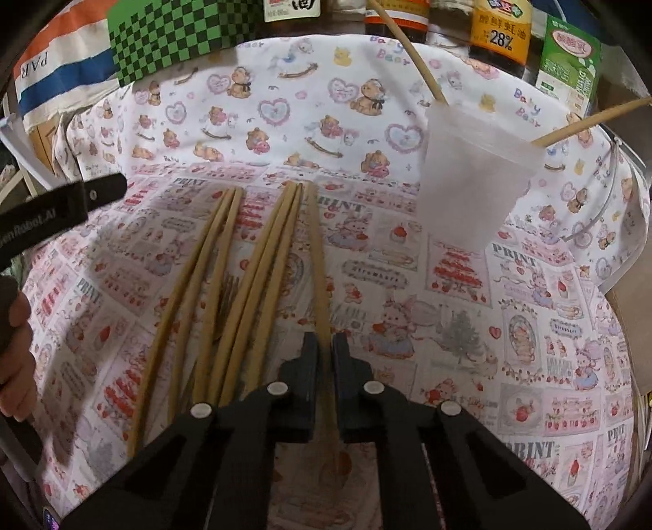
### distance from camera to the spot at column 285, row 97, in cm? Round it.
20 centimeters

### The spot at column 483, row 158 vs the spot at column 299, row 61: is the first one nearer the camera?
yes

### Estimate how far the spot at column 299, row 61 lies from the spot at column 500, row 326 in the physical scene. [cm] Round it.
27 centimeters

